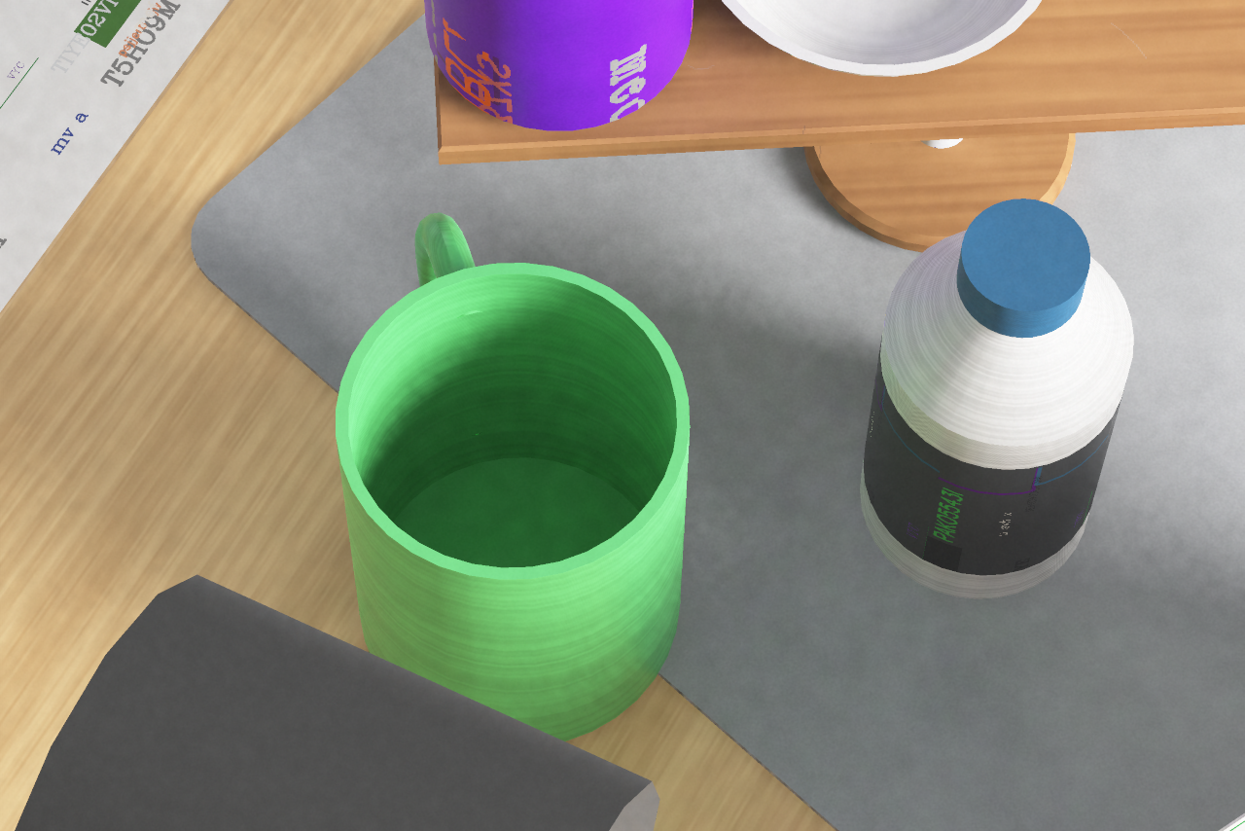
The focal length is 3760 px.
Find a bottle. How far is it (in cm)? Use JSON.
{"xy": [994, 403], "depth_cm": 89.0}
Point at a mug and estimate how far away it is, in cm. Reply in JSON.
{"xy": [516, 475], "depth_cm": 98.5}
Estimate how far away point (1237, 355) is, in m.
1.007
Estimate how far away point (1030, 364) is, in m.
0.884
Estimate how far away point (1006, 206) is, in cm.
87.9
